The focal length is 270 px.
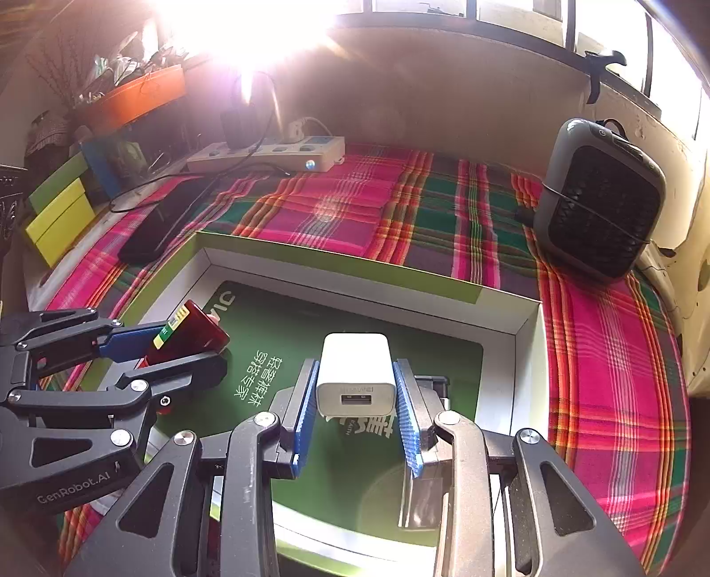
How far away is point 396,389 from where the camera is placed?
0.351 ft

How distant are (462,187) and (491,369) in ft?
0.74

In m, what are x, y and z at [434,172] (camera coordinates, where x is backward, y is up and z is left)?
(-0.305, 0.156, -0.102)

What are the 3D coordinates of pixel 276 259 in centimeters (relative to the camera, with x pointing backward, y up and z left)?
(-17.5, 2.5, 5.1)

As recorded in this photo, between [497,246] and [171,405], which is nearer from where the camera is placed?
[171,405]

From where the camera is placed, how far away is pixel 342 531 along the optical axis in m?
0.09

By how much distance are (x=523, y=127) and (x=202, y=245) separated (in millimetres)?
405

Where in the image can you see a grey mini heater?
(599, 199)

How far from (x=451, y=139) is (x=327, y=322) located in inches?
12.90

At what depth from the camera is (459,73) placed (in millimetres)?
247

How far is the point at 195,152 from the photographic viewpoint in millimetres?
455

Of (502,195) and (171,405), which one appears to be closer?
(171,405)

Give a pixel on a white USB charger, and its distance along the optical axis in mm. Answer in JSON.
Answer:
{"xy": [355, 373], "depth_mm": 110}

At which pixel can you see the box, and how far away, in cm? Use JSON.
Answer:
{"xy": [510, 319], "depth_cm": 14.3}

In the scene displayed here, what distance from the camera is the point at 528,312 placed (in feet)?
0.44

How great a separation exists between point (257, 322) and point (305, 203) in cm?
14.4

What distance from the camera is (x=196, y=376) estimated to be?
106 millimetres

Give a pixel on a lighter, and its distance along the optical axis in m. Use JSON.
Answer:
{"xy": [421, 496], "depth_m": 0.094}

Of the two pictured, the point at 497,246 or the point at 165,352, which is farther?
the point at 497,246

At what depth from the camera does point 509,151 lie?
299mm

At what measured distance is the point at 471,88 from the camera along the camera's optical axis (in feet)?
0.84
